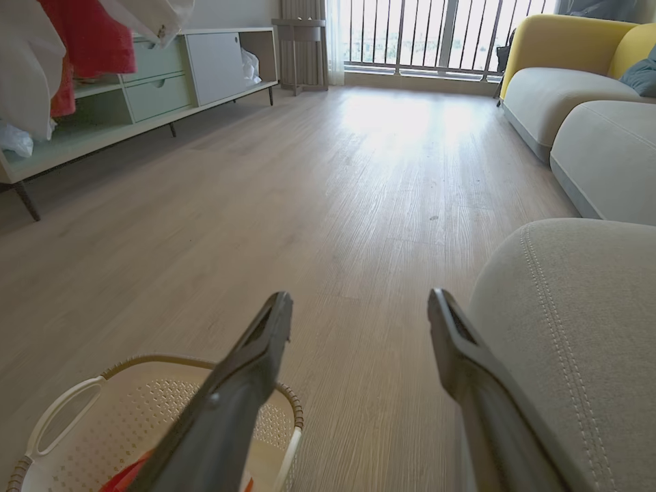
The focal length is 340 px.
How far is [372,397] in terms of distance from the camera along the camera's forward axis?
600 millimetres

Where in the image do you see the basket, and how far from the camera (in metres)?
[145, 403], 0.498 metres

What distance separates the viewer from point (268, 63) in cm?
237.3

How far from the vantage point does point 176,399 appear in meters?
0.488

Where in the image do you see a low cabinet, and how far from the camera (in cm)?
[124,96], 137.1 cm

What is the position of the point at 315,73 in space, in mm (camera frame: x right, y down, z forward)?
(-107, -1534, 3033)

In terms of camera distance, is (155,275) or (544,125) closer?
(155,275)

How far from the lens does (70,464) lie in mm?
440

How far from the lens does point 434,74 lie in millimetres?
3102

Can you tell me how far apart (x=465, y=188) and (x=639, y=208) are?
61.1 centimetres

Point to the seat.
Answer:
[636, 329]

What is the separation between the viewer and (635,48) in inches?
65.68

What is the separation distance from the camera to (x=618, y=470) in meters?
0.191

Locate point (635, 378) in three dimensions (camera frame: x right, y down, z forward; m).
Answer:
(0.227, 0.098, 0.229)

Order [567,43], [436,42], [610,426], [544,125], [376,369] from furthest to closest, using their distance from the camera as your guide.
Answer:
[436,42] > [567,43] > [544,125] > [376,369] > [610,426]

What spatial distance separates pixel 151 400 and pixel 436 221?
91.1 cm

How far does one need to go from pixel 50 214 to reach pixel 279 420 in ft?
3.987

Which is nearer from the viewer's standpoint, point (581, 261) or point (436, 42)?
point (581, 261)

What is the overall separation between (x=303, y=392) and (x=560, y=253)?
0.468m

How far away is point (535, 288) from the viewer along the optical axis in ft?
1.186
